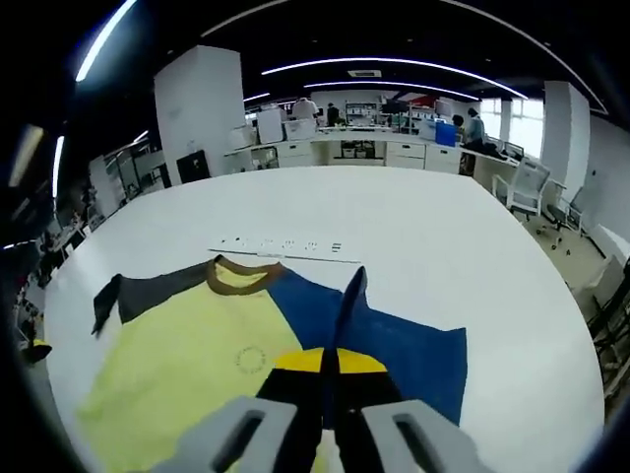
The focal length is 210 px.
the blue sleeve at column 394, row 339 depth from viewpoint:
16.9 centimetres
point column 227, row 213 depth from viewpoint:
52.1 centimetres
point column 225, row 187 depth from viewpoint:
74.7 centimetres
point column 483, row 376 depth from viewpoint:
14.0 centimetres
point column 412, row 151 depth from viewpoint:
174.3 centimetres
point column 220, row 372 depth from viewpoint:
17.1 centimetres
